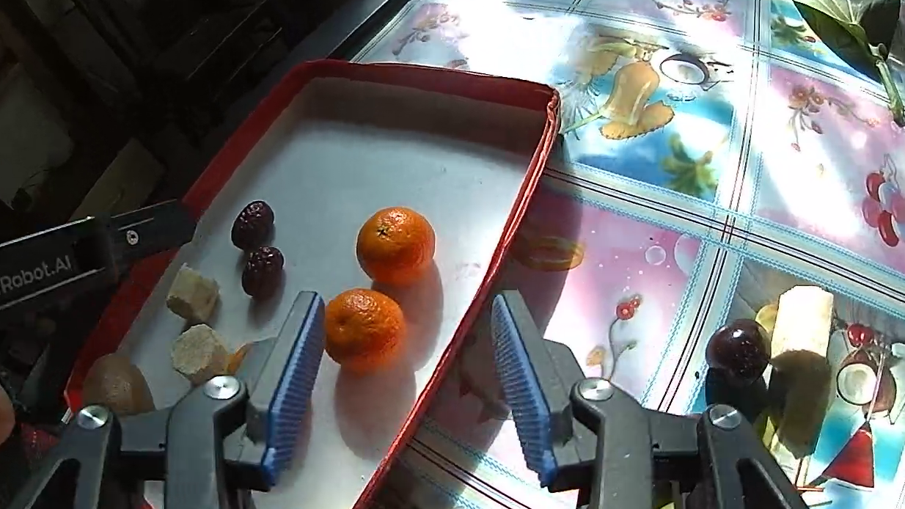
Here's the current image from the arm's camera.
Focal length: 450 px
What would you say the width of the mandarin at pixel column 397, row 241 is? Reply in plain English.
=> 35 mm
